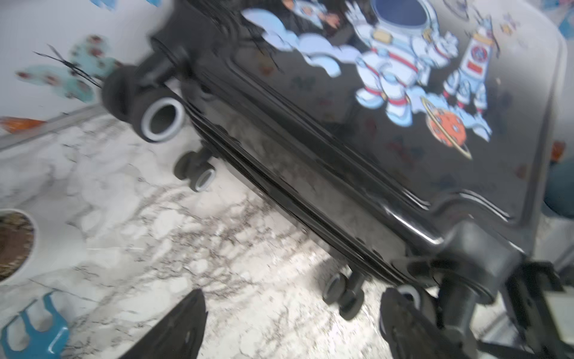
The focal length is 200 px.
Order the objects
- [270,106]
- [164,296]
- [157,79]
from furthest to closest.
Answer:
[164,296]
[157,79]
[270,106]

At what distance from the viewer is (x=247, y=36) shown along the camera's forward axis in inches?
7.11

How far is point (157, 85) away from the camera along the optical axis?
0.632 ft

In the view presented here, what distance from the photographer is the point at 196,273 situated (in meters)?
0.347

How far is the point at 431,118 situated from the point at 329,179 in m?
0.103

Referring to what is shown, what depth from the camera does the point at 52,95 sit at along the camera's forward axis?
1.175 feet

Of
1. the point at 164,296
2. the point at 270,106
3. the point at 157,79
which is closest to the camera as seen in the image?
the point at 270,106

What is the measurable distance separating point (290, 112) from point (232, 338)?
352 mm

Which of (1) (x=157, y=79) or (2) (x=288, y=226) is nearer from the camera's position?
(1) (x=157, y=79)

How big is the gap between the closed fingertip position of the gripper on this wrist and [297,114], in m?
0.122

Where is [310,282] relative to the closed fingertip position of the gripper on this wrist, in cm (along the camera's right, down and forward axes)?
(3.9, 12.2, 27.2)

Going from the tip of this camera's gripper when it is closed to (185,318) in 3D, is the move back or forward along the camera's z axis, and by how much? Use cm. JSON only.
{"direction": "back", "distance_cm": 2.0}

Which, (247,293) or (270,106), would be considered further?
(247,293)

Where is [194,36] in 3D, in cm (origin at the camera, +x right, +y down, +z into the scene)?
(-8.7, -12.5, 18.5)

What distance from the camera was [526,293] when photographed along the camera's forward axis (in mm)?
203

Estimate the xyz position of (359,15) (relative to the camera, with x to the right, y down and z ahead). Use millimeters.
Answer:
(74, -164, 210)

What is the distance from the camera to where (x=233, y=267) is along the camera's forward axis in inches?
14.07

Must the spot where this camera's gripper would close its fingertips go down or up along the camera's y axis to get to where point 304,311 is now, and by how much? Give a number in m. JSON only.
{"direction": "down", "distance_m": 0.163}

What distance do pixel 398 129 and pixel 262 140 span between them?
0.117 metres

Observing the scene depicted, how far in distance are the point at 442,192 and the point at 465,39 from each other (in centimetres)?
18.5

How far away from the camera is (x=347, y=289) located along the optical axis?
32.6 centimetres

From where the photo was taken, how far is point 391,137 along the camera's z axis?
0.534 feet

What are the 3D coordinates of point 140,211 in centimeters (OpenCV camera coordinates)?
(-26.6, 4.9, 35.9)

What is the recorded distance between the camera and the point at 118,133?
0.390m

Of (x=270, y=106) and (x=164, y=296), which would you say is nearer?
(x=270, y=106)

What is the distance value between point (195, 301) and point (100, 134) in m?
0.462

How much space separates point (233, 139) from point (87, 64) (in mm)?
344
